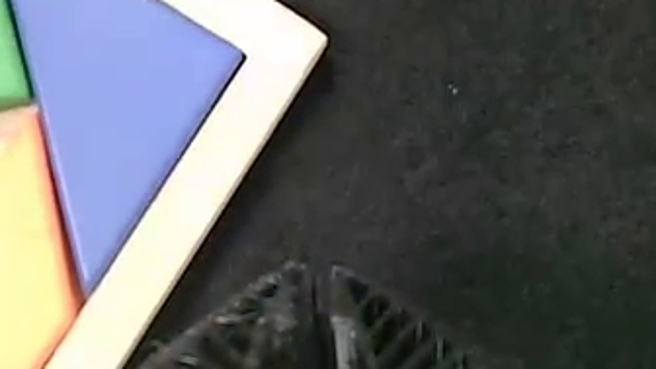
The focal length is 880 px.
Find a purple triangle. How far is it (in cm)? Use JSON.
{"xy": [108, 94], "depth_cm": 15.1}
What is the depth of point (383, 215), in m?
0.159
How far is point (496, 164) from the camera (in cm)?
16.1
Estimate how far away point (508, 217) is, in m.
0.161
